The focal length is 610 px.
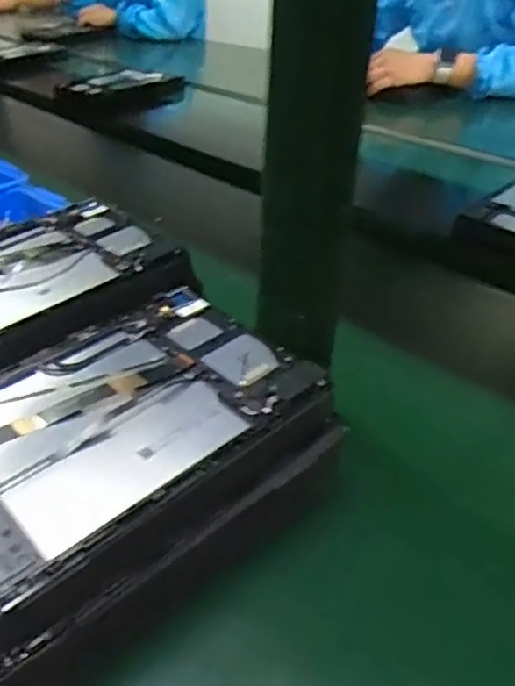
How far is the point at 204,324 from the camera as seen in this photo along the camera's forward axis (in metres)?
0.430

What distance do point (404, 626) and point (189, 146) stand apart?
1629 mm

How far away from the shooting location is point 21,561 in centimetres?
27.1

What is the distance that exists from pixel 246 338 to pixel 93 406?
0.114 metres

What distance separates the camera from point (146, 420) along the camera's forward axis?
351mm

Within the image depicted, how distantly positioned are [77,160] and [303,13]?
4.168ft

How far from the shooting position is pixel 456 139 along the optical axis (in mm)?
1294

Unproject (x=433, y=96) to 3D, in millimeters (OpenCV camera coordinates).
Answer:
(355, -502, 1259)

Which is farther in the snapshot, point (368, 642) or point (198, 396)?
point (368, 642)

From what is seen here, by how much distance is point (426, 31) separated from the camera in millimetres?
1486

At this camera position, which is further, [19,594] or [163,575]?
[163,575]

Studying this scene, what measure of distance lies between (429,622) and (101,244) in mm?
455

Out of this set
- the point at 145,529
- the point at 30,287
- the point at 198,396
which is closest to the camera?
the point at 145,529

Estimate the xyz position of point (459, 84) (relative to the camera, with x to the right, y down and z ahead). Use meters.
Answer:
(0.397, -0.513, 1.233)

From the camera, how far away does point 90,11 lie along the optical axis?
195.7 cm

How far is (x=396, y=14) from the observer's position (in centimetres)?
147.5

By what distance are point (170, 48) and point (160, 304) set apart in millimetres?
1810

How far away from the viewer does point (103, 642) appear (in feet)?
0.975

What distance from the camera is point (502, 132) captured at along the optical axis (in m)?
1.288

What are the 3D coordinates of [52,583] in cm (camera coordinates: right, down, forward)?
(-9.3, 10.9, 27.2)

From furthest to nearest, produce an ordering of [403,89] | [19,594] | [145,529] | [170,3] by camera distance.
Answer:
[170,3]
[403,89]
[145,529]
[19,594]

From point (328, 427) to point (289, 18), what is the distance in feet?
0.767

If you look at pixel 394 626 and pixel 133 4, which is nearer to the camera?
pixel 394 626
